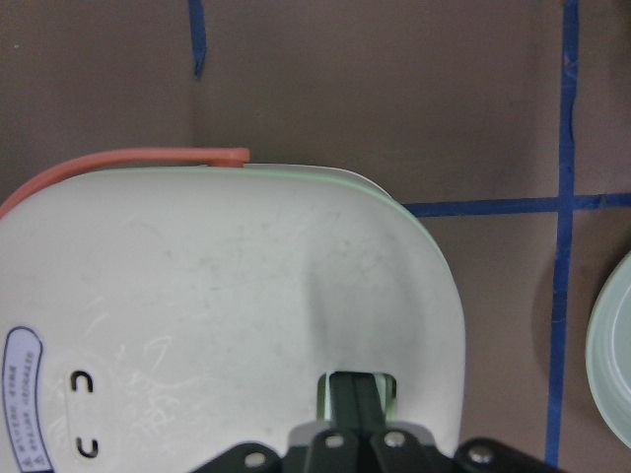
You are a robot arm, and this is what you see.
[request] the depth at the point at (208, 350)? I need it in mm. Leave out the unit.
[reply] 152
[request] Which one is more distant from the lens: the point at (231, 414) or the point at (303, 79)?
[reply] point at (303, 79)
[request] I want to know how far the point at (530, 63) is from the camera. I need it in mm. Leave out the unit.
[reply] 296
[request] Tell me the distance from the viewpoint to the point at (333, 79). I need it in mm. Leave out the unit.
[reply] 308
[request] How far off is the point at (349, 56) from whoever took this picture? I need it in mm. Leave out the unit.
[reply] 304
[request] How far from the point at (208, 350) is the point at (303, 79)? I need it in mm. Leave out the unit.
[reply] 214
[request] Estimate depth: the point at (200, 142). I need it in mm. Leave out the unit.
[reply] 323
